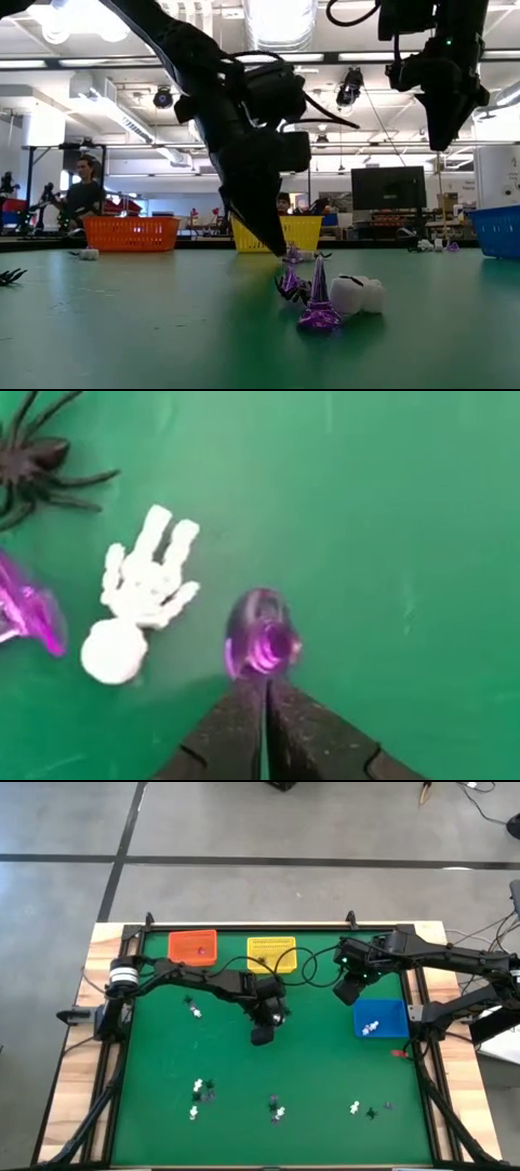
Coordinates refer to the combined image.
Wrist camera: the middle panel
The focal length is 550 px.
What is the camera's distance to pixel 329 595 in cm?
12.5

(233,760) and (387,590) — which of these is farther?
(387,590)

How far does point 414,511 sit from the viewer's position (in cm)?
13.4

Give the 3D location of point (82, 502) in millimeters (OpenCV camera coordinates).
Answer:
(-36, -17, 108)

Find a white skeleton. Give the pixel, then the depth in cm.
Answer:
(137, 614), 10.5 cm

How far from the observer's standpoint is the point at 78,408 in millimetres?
111

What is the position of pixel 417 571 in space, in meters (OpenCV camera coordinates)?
(0.037, -0.003, 0.133)

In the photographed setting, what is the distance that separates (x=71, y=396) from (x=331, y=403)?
59 millimetres

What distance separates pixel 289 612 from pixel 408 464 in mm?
47

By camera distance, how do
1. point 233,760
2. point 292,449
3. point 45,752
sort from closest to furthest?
point 233,760
point 45,752
point 292,449

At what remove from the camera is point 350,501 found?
0.424ft

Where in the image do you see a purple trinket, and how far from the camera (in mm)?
[259, 632], 115 mm

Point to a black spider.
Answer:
(21, 458)

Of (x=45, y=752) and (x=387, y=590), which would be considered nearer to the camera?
(x=45, y=752)

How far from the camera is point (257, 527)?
121 millimetres

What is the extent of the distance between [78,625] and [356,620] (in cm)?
6.2

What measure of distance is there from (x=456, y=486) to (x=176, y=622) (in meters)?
0.08

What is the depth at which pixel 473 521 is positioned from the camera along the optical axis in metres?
0.14

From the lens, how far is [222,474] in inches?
4.72

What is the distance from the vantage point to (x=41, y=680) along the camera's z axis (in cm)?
10.4
